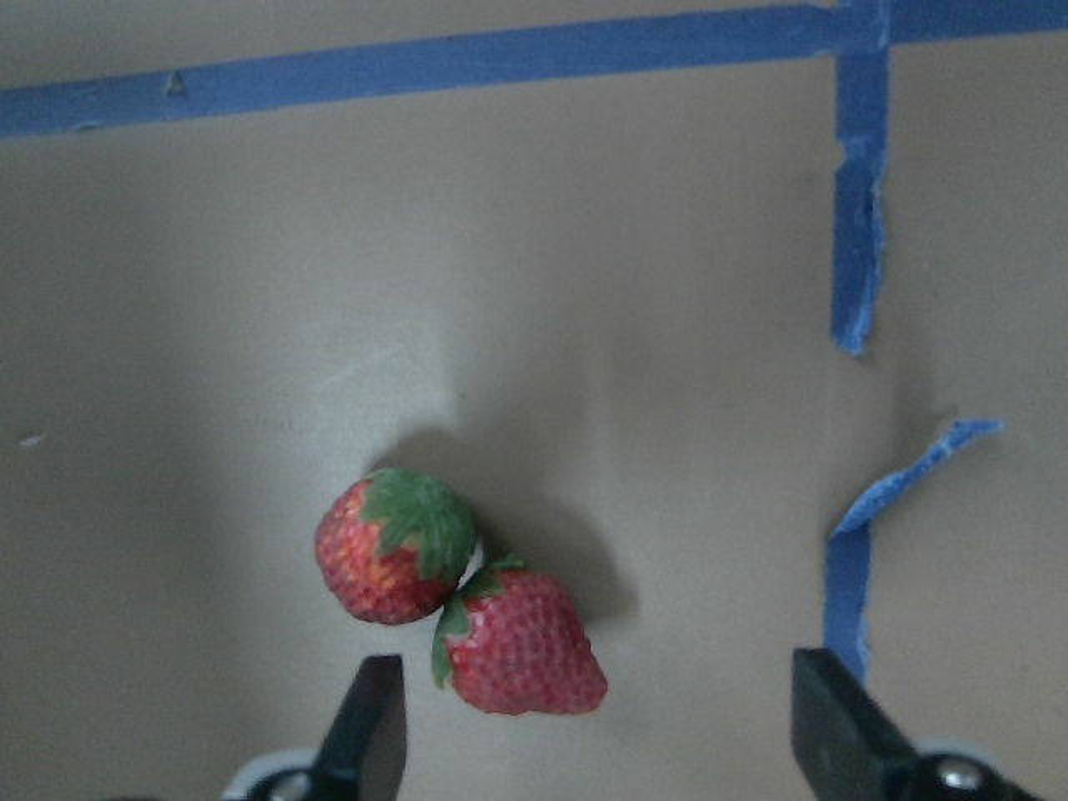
Would you mind estimating how wide the strawberry at (394, 541) is? Answer in centimetres.
Answer:
3.1
Give the depth of the strawberry at (394, 541) relative to the camera. Answer in centimetres.
Answer:
15.1
